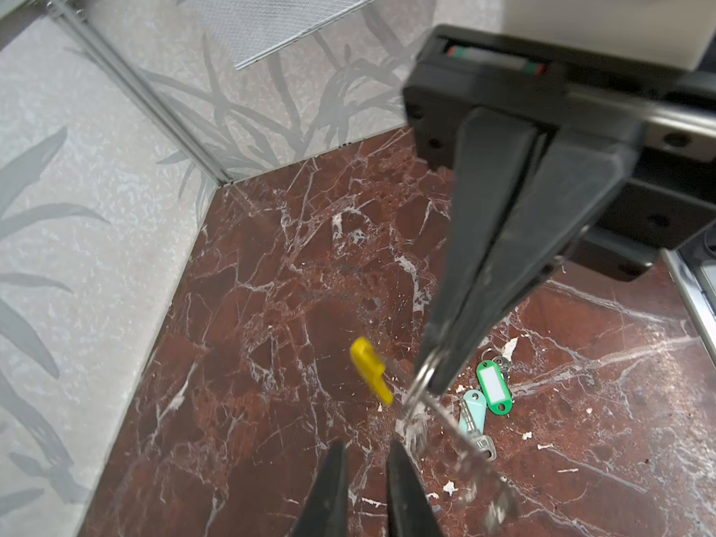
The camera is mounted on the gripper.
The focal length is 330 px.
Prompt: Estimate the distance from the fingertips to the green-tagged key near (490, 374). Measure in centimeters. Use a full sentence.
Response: Measured from the fingertips, the green-tagged key near (490, 374) is 26.4 cm away.

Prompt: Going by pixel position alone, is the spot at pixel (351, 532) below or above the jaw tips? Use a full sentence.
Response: The spot at pixel (351, 532) appears below the jaw tips in the shot.

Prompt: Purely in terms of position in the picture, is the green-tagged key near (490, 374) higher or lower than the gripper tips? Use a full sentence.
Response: In the picture, the green-tagged key near (490, 374) appears higher than the gripper tips.

